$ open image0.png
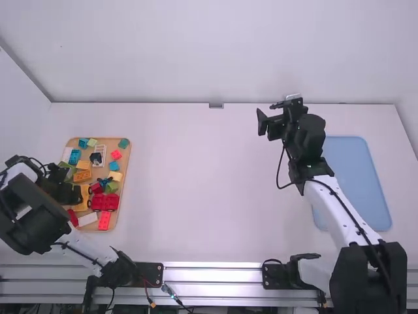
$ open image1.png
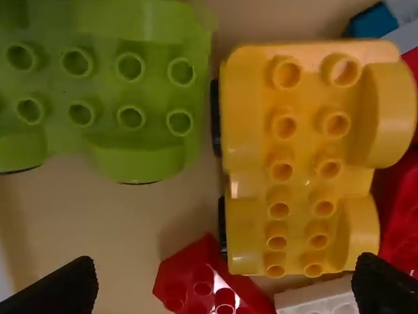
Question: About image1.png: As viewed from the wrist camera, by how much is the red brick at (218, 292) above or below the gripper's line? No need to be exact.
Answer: Down 4 centimeters.

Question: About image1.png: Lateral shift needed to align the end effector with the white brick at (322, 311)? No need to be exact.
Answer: Right 5 centimeters.

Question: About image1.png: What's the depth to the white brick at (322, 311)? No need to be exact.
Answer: ~14 centimeters.

